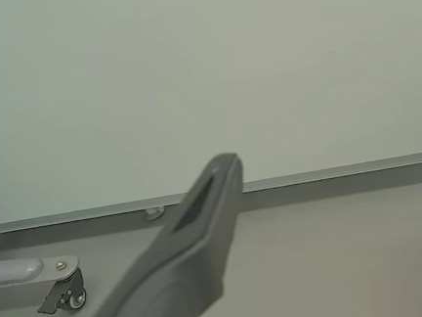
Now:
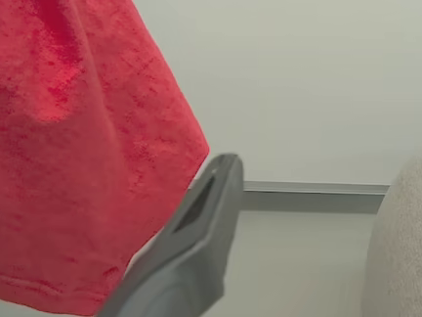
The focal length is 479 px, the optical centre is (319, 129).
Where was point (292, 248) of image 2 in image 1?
[363, 230]
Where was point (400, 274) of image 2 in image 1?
out of view
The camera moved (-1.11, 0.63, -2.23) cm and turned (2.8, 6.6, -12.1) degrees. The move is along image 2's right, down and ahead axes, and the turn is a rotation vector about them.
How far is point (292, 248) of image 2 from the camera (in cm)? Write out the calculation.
Match in image 1: (363, 230)
Lens distortion: small
Without the rotation = (363, 230) rotated by (-2.8, -6.6, 12.1) degrees = (283, 256)
Shift in x = 283 − 292 = -9 px, too small to triangulate
Estimated depth ≈ 78.0 cm
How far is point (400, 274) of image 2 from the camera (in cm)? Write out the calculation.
Match in image 1: out of view, so can't triangulate
Estimated depth ≈ 38.0 cm
